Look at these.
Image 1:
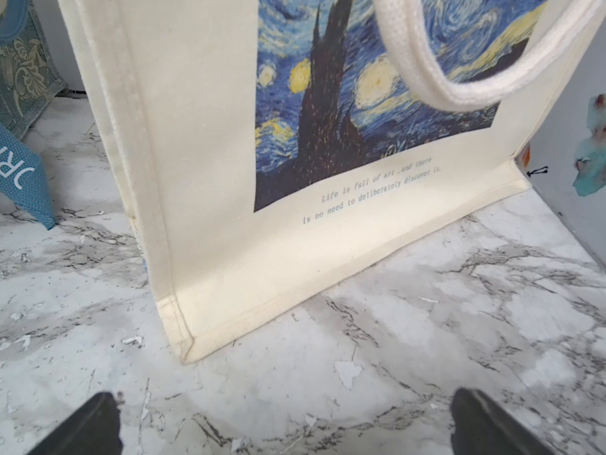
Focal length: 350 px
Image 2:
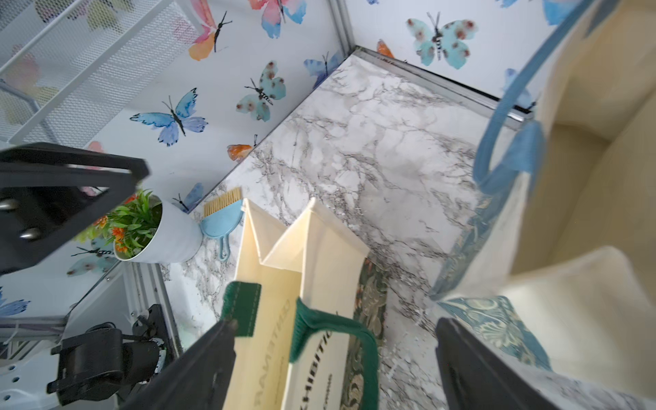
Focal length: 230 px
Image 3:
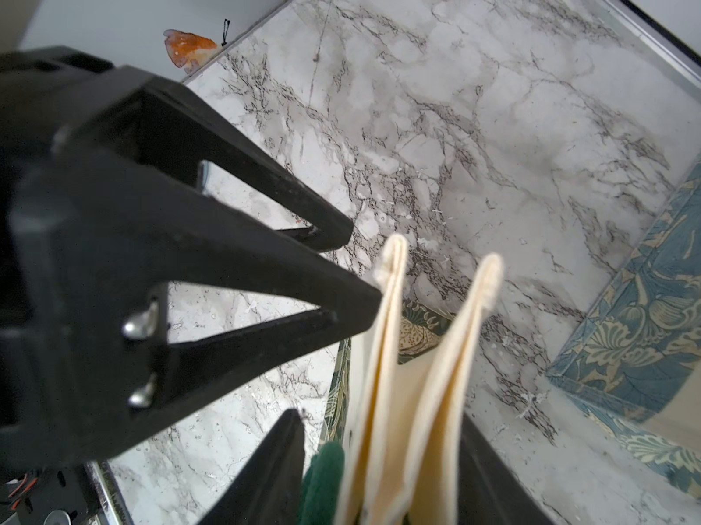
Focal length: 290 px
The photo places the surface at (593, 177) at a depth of 0.290 metres.
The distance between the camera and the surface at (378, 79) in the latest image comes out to 0.343 metres.
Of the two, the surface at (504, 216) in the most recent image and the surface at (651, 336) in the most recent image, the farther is the surface at (504, 216) in the most recent image.
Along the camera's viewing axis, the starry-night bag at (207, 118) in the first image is 0.139 metres out.
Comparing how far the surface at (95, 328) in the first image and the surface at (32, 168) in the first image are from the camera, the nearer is the surface at (95, 328) in the first image.
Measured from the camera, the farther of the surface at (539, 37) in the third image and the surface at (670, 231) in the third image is the surface at (539, 37) in the third image.
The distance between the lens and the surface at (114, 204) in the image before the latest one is 0.182 metres.
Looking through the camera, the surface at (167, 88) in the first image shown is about 0.120 metres away.
